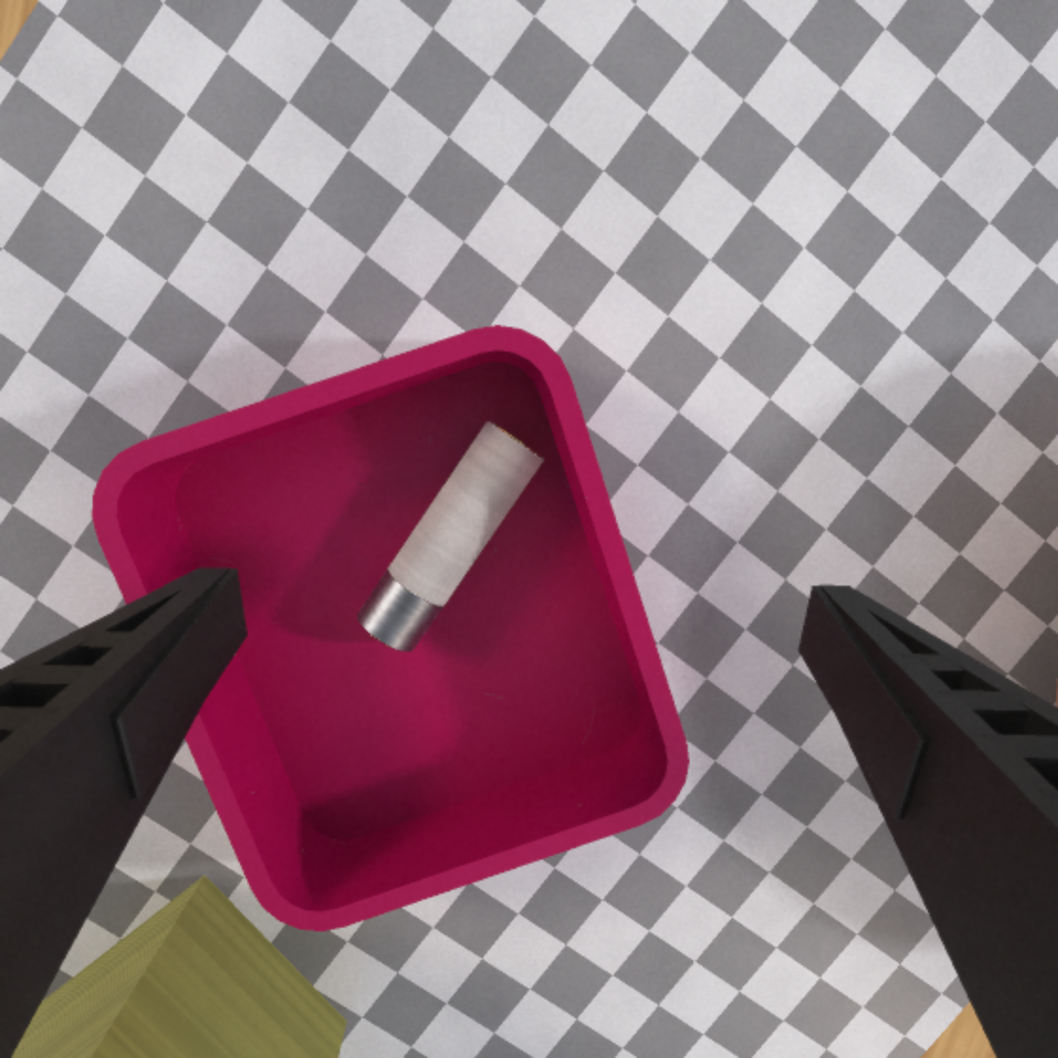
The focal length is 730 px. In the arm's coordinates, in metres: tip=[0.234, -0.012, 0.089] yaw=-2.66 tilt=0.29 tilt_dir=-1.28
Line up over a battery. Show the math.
Battery: at (448, 539)
Going straight down, the gripper lands at: (512, 548)
Error right in the picture ≈ -0.013 m
Error up in the picture ≈ 0.003 m
Picture right, in the arm's axes = (cos(yaw), sin(yaw)) = (cos(-2.66), sin(-2.66)) = (-0.886, -0.463)
Picture up, in the arm's axes = (-sin(yaw), cos(yaw)) = (0.463, -0.886)
Move = error right × picture right + error up × picture up = -0.013 × (-0.886, -0.463) + 0.003 × (0.463, -0.886) = (0.013, 0.003) m
Target = tip + move = (0.234, -0.012) + (0.013, 0.003) = (0.247, -0.009) m
Distance to move = √(0.013² + 0.003²) = 0.013 m
Lined up already (within 0.02 m)? 0.013 < 0.02, so yes
